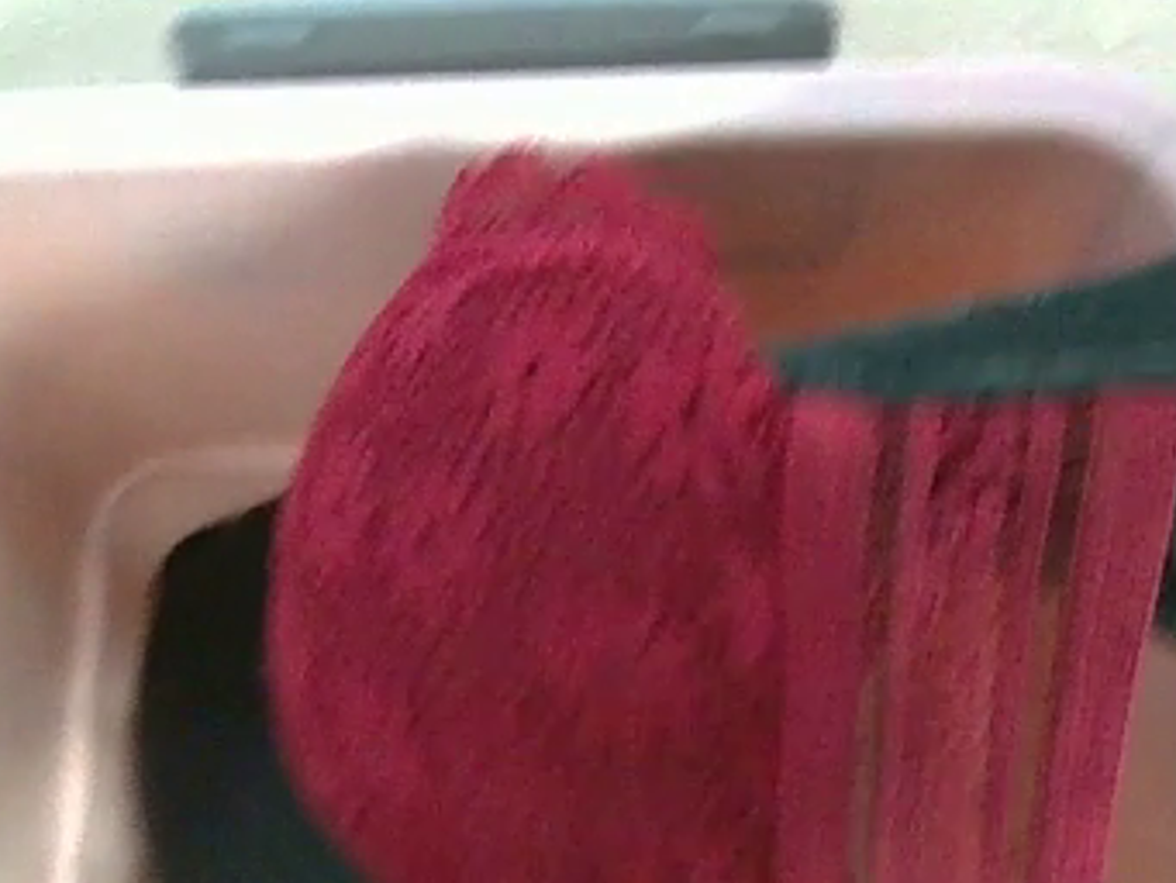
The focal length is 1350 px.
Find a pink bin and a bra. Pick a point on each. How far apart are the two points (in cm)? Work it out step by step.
Pink bin: pixel (1, 343), depth ≈ 22.4 cm
Bra: pixel (698, 688), depth ≈ 13.1 cm
Offset across the image ≈ 11.8 cm
Depth offset = 22.4 - 13.1 = 9.3 cm
Distance = √(offset across the image² + depth offset²) = √(11.8² + 9.3²) = 15.0 cm
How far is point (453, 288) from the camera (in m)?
0.137
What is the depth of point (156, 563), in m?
0.286
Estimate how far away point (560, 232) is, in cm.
13.5
